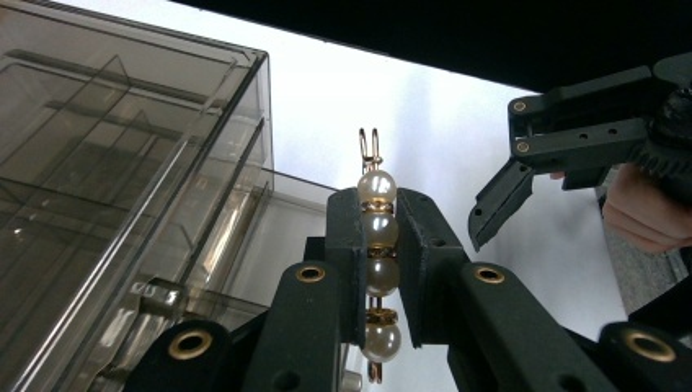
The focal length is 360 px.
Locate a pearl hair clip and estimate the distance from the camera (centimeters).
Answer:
[376, 237], 9.5 centimeters

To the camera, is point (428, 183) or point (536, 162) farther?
point (428, 183)

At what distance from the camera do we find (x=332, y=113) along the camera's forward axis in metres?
0.279

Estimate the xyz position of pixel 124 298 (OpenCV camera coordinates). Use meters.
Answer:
(-0.057, 0.026, 0.091)

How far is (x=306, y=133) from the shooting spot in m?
0.265

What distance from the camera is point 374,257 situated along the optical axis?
0.311 ft

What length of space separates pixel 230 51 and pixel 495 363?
5.63 inches

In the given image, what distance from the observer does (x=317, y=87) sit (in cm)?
29.3

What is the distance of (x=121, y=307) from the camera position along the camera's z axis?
0.091 m

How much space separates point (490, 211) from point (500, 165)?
145 mm

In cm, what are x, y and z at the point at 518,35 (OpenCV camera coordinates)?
(19.2, -18.0, 39.3)

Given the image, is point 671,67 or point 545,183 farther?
point 545,183

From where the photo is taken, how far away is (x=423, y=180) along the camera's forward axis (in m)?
0.256

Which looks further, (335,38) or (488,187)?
(335,38)

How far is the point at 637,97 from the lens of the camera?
0.480 feet

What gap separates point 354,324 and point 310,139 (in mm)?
201

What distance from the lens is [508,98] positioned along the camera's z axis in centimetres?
32.0
